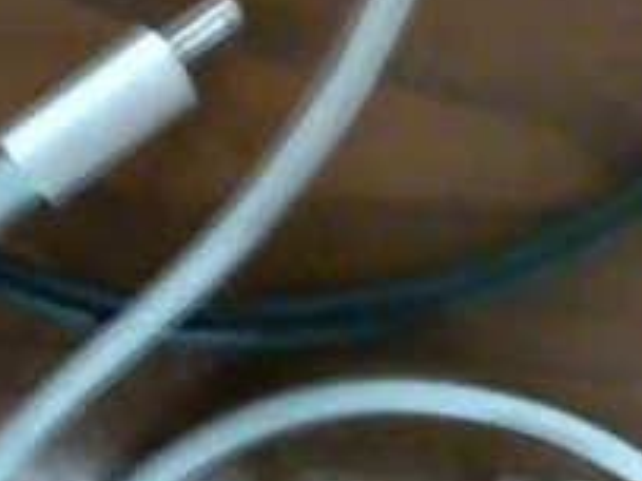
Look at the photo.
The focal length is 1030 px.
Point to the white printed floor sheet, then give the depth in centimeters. I can't tell, because I don't see any white printed floor sheet.
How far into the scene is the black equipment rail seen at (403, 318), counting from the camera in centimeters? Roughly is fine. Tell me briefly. I can't see the black equipment rail here.
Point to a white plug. (121, 99)
